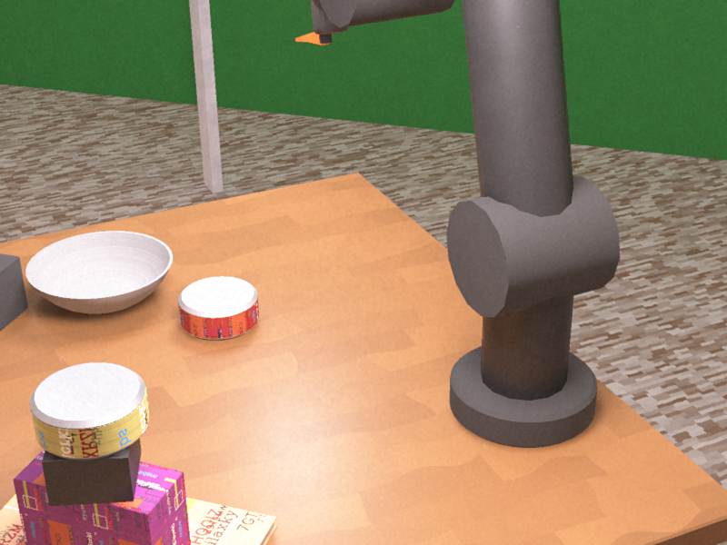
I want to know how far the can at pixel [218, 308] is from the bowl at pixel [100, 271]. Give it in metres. roughly 0.21 meters
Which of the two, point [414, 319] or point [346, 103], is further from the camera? point [346, 103]
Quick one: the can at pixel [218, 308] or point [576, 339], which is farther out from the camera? point [576, 339]
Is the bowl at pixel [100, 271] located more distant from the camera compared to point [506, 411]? yes
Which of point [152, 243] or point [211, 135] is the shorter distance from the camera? point [152, 243]
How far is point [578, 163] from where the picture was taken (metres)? roughly 4.03 meters
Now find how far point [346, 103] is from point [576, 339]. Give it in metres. roughly 1.67 meters
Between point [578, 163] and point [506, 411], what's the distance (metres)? roughly 3.05 meters
